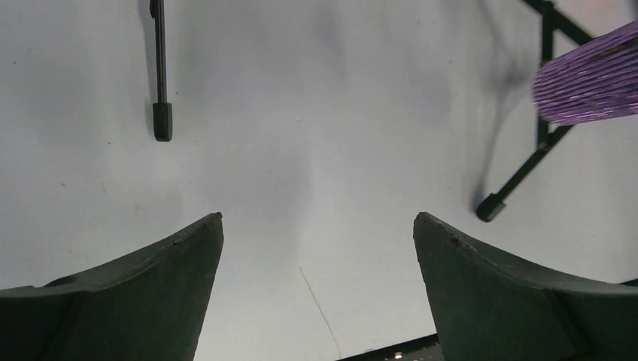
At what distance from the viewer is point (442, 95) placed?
24.0 cm

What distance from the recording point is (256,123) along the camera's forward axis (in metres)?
0.203

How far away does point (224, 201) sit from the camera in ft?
0.660

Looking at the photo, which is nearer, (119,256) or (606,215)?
(119,256)

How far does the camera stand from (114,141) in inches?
7.15

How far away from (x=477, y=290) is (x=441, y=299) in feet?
0.095

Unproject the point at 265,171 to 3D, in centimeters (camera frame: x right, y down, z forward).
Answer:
(-3.6, -0.6, 20.7)

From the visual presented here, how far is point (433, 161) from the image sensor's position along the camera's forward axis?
0.242m

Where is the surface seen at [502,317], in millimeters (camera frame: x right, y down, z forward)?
(43, 32, 76)

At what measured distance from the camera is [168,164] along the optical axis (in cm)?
19.0

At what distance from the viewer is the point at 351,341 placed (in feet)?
0.764

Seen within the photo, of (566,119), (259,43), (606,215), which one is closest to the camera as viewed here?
(566,119)

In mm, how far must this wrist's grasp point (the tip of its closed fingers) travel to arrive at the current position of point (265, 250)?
75

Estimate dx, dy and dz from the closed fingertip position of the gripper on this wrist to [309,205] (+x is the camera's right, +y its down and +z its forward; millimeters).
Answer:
(-6, -2, 68)

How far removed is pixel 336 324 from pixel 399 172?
4.61 inches

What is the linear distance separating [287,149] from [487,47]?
0.576 feet

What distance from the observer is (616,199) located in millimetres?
300

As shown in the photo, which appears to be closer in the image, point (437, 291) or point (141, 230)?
point (437, 291)

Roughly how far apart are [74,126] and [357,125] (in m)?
0.167

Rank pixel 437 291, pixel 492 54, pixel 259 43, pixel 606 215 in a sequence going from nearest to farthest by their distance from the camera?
pixel 437 291
pixel 259 43
pixel 492 54
pixel 606 215

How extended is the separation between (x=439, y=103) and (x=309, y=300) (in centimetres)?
17.0

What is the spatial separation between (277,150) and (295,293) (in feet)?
0.318

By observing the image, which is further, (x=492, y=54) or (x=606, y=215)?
(x=606, y=215)

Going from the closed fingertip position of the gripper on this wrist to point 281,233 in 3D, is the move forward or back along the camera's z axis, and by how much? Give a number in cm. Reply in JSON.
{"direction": "forward", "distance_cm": 6.4}

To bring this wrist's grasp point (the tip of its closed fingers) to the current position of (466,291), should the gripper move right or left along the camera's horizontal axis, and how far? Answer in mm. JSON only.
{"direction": "right", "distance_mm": 45}

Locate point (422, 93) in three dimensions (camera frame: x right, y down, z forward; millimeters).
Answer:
(74, -63, 235)

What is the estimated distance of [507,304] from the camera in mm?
74
